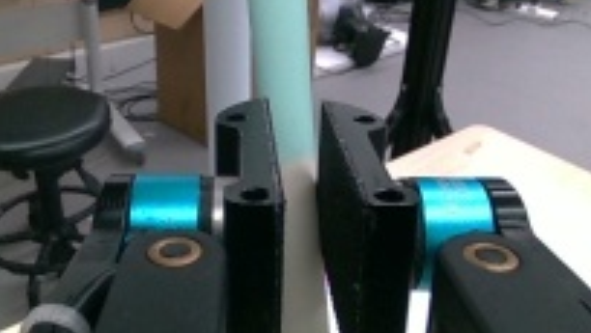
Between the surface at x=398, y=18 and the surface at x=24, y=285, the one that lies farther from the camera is the surface at x=398, y=18.
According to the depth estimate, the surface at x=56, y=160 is one hundred twenty-three centimetres from the camera.
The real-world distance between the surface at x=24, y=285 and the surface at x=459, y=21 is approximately two hundred seventy-one centimetres.
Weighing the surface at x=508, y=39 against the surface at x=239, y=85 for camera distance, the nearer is the surface at x=239, y=85.
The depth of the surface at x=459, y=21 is three hundred forty-six centimetres.
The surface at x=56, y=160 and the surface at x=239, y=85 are one hundred six centimetres apart.
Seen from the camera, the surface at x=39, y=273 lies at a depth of one hundred forty-one centimetres.
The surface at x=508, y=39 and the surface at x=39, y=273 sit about two hundred sixty-seven centimetres from each other.
